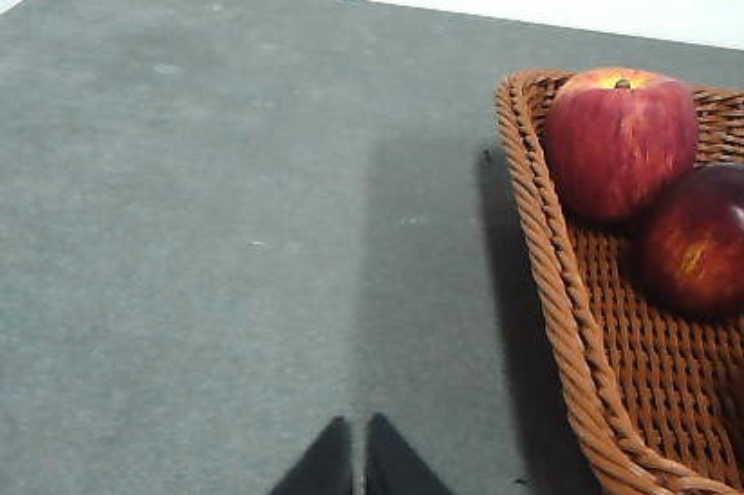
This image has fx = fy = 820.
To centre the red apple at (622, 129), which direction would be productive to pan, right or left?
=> Right.
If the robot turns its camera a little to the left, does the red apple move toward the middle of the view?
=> No.
